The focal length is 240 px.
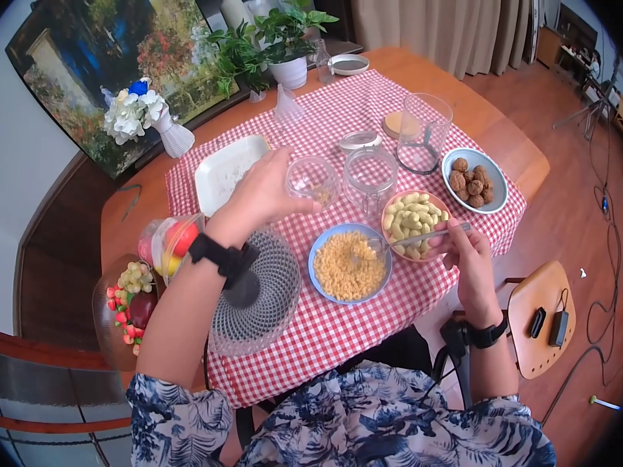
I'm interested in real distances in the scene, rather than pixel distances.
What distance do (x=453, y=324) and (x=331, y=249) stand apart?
24.6cm

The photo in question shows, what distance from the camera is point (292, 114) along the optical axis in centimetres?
62.7

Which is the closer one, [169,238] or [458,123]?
[169,238]

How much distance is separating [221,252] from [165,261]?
0.237 metres

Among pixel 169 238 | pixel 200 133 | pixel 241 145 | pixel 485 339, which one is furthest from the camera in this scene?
pixel 200 133

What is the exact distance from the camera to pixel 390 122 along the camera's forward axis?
0.545m

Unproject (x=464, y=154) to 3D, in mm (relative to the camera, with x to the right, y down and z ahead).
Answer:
(341, -172, 428)

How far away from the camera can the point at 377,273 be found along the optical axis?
0.398 meters

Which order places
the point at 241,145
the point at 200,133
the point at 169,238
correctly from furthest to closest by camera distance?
the point at 200,133
the point at 241,145
the point at 169,238

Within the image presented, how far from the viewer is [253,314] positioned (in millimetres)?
401

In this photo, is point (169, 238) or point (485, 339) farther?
point (169, 238)

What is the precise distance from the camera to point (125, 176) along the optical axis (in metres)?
0.690

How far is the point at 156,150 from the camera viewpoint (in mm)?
688

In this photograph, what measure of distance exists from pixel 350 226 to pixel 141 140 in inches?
30.71

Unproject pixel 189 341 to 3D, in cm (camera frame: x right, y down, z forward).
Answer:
(-14.2, 12.9, 23.4)

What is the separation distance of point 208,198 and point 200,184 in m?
0.052

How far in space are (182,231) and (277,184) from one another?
0.789ft

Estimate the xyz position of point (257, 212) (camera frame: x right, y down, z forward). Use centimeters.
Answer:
(-6.2, -2.4, 27.0)

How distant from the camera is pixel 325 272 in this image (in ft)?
1.345

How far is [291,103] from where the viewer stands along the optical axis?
640 millimetres

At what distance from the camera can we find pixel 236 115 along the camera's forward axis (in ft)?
2.348

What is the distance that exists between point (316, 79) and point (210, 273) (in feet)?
2.420
